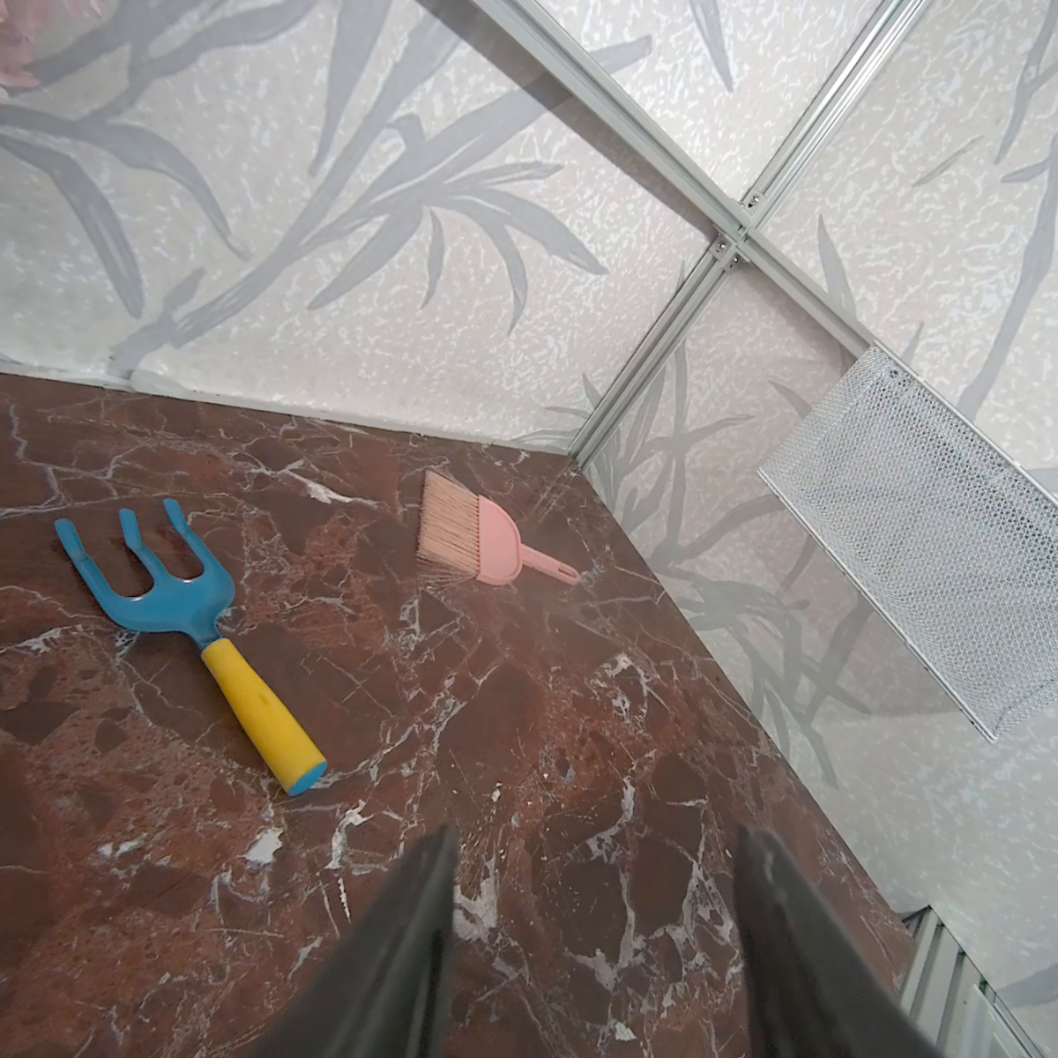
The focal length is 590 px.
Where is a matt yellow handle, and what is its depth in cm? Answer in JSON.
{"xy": [281, 740], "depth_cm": 35.1}
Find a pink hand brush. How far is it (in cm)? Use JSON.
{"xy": [469, 534], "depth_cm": 61.7}
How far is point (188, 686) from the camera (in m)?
0.359
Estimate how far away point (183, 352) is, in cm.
53.0
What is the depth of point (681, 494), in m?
0.890
